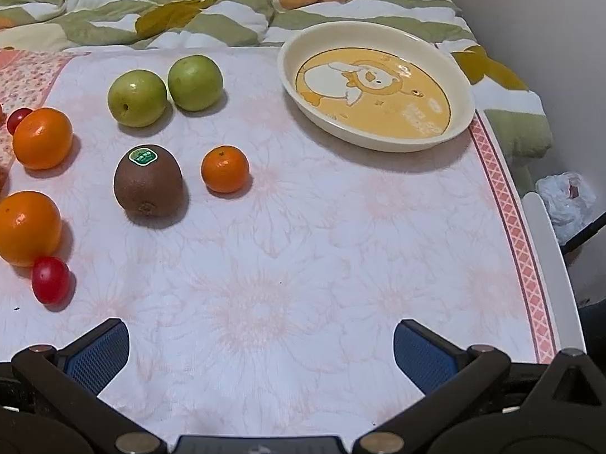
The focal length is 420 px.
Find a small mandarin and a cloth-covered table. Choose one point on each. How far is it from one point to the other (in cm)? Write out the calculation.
Small mandarin: at (225, 169), depth ≈ 31.7 cm
Cloth-covered table: at (309, 273), depth ≈ 29.8 cm
Difference in the image plane ≈ 9.8 cm
Depth difference = 31.7 − 29.8 = 1.9 cm
Total distance = √(difference in the image plane² + depth difference²) = √(9.8² + 1.9²) = 10.0 cm
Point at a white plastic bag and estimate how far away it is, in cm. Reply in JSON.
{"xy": [568, 200], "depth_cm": 67.1}
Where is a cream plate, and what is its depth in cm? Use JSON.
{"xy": [376, 86], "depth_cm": 41.0}
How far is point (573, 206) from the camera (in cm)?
66.1
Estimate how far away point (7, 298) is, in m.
0.28
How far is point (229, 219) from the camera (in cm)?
32.2
